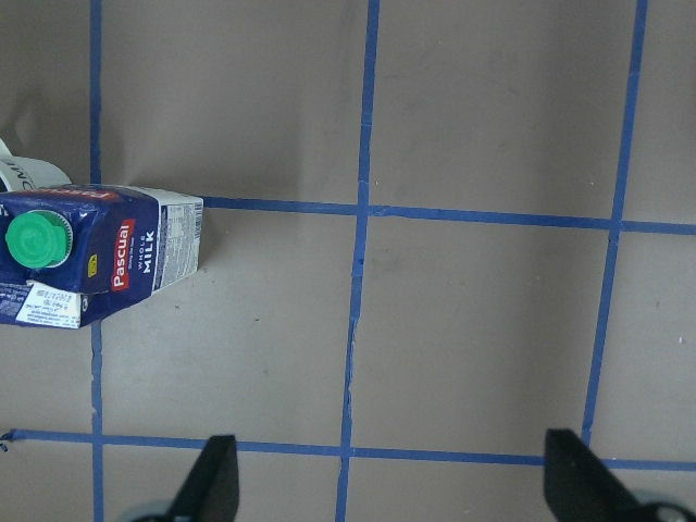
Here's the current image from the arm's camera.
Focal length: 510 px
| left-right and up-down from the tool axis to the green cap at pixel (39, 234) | Left by 180 mm / up by 59 mm. |
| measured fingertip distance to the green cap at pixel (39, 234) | 223 mm. |
